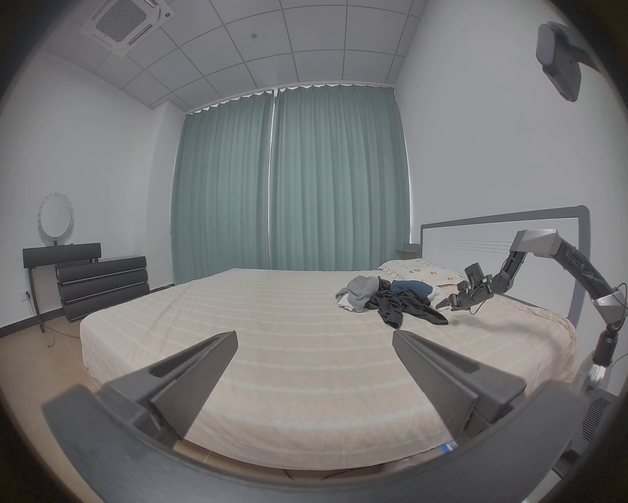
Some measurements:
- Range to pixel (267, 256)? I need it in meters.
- Around 2.014 m.
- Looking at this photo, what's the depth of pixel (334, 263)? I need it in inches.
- Around 76.8 in.
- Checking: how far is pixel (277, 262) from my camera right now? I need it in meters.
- Around 2.013 m.
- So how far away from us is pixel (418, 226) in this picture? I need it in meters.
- Around 1.657 m.
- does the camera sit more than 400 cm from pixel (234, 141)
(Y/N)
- N.
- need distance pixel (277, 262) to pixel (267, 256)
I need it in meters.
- Around 0.144 m.
